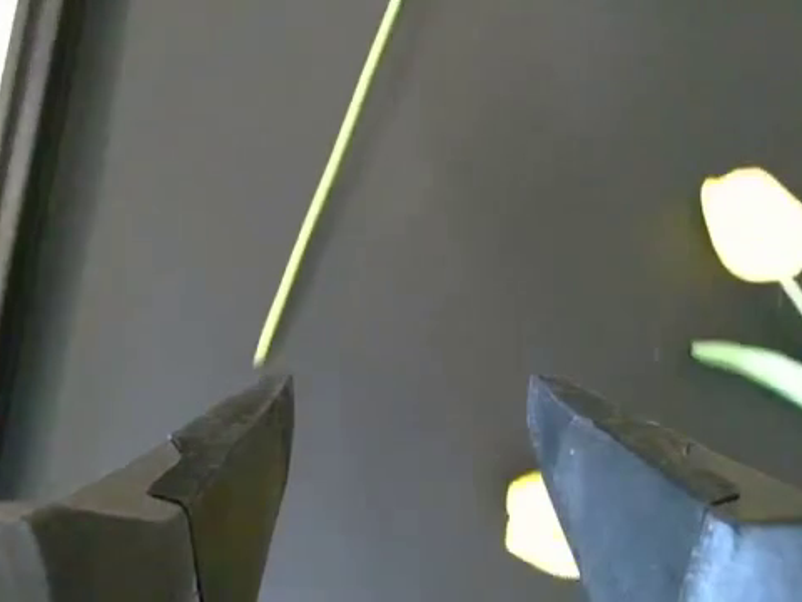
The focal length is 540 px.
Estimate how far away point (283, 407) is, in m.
0.09
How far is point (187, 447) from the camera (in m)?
0.07
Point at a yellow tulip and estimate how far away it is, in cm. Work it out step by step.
Location: (756, 224)
Edge pixels: (742, 168), (781, 282)
Span in pixels = sqrt((781 - 742)**2 + (282 - 168)**2) = 120 px
Real span ~ 5.0 cm
Distance = focal length * real span / span in pixels = 540 * 5.0 / 120 = 22.5 cm
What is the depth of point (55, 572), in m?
0.04
